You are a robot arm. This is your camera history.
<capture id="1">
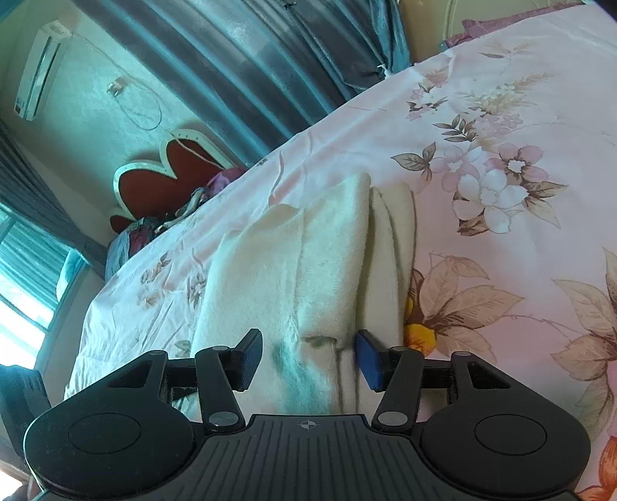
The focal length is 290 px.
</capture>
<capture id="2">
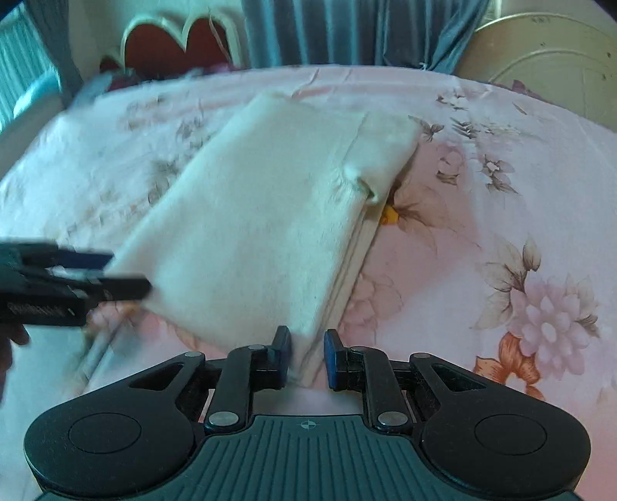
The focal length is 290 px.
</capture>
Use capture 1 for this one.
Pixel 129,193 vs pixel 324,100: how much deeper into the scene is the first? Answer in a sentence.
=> Pixel 129,193 sits deeper in the scene than pixel 324,100, by 0.59 m.
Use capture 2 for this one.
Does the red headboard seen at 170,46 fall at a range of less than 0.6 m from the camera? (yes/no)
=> no
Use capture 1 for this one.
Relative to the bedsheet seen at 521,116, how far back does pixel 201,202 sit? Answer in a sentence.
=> Seen from the camera, pixel 201,202 lies further off than the bedsheet seen at 521,116 by about 1.45 m.
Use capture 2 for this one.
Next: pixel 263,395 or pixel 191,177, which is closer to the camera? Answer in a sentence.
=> Comparing pixel 263,395 and pixel 191,177, the smaller distance from the camera belongs to pixel 263,395.
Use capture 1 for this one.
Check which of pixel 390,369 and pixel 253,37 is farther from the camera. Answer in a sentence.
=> Of pixel 390,369 and pixel 253,37, the more remote from the camera is pixel 253,37.
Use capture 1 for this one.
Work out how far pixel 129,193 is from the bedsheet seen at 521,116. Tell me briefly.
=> Straight-line distance, pixel 129,193 to the bedsheet seen at 521,116: 2.36 m.
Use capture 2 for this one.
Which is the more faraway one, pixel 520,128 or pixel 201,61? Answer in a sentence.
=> Of pixel 520,128 and pixel 201,61, the more remote from the camera is pixel 201,61.
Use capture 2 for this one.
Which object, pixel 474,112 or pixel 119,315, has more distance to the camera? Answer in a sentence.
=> Of pixel 474,112 and pixel 119,315, the one farther from the camera is pixel 474,112.
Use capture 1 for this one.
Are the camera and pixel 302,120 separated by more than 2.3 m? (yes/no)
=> no
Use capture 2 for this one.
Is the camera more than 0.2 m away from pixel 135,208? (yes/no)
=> yes
